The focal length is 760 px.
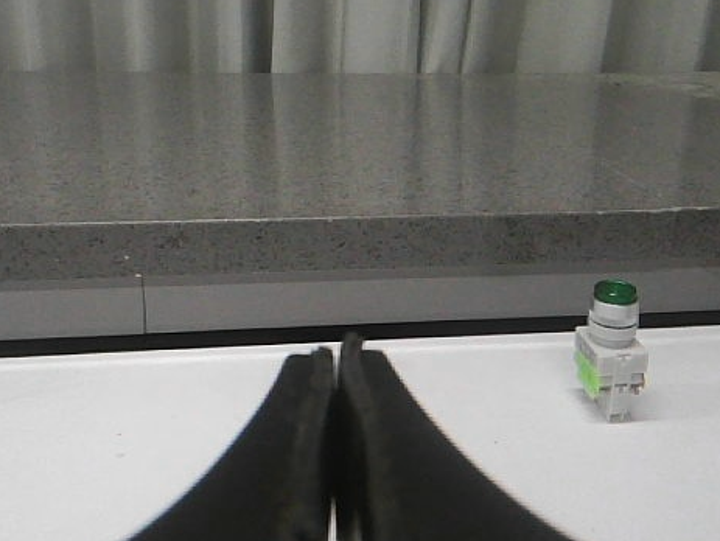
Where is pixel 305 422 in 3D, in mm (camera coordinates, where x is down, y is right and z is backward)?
(19, -7, -98)

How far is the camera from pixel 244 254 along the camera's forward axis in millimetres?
510

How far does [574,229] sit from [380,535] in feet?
1.600

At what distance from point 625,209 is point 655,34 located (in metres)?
0.773

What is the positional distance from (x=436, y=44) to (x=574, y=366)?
0.680 metres

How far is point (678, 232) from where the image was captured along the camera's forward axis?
54.8 centimetres

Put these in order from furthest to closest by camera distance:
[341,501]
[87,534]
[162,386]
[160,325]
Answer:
[160,325], [162,386], [87,534], [341,501]

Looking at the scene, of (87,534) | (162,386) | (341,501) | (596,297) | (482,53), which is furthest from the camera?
(482,53)

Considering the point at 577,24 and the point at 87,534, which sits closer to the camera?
the point at 87,534

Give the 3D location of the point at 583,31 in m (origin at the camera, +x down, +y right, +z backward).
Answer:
(-0.359, 0.337, -1.146)

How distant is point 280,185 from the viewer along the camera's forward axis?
57.6 cm

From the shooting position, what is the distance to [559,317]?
0.581 meters

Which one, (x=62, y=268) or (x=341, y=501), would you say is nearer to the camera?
(x=341, y=501)

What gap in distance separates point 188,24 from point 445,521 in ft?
3.556

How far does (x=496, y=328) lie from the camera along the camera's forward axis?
1.890 feet

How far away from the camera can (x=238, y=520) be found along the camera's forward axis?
7.3 centimetres

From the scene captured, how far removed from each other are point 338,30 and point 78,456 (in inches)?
31.47

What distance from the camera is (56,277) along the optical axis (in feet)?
1.637

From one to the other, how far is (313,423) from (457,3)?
1.055m

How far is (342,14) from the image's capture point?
1.062 meters

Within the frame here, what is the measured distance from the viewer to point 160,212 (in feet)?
1.680

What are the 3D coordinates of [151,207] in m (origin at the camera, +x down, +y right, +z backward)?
(-0.043, -0.143, -0.518)

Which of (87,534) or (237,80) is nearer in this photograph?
(87,534)
